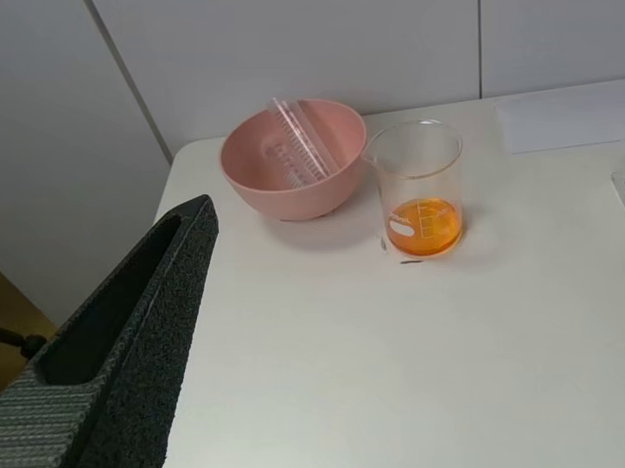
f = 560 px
depth of the point at (433,466)
A rough figure will do. 0.39 metres.
1 metre — is the point at (382,231) closer than that to the camera? Write 1 for yes and 0 for no. 1
how far behind the point at (88,315), depth-wise, is the point at (259,294)? A rough figure will do. 0.45 metres.
Estimate how far from the lens the point at (591,35) is. A rough figure will do. 0.59 metres.
How far off is the point at (168,464) from whoever took this picture? A rough figure will do. 0.45 metres.
